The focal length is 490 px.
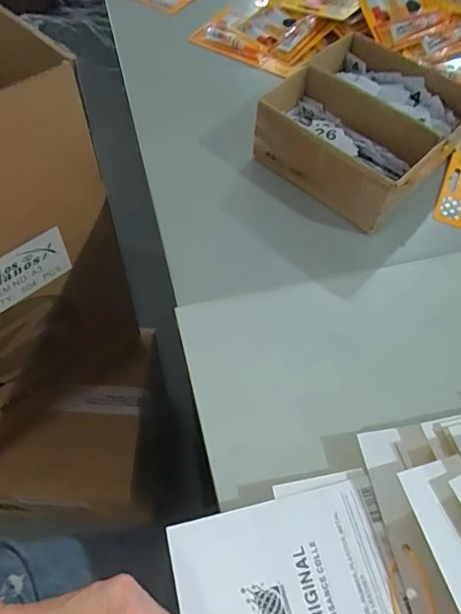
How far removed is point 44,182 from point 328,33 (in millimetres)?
404

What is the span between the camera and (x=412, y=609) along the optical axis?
31.5 centimetres

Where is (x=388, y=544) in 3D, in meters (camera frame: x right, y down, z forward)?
(0.105, 0.157, 0.332)

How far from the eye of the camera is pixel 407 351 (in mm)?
423

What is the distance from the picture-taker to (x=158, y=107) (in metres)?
0.611

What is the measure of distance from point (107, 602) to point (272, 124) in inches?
16.32

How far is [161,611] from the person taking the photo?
297 mm

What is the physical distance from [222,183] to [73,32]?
1460 millimetres

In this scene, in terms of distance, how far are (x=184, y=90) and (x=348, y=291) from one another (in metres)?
0.342

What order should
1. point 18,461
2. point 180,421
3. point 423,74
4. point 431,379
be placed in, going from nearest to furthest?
point 431,379 → point 423,74 → point 18,461 → point 180,421

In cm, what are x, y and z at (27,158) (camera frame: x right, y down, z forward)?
(-19.4, -14.2, 45.5)

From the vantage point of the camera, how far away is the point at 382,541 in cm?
33.2

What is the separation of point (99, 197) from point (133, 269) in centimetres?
82.5

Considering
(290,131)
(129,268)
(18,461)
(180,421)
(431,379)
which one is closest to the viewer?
(431,379)

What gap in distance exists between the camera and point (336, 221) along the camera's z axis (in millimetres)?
499

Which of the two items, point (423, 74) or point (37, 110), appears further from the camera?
point (423, 74)

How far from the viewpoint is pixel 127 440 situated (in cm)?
78.4

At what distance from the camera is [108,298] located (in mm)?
818

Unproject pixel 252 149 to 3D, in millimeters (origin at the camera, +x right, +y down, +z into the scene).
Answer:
(24, -170, 521)

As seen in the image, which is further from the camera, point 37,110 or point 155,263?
point 155,263

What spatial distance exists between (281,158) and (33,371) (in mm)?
455

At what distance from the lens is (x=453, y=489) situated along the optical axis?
1.038ft

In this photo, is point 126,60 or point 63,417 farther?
point 63,417
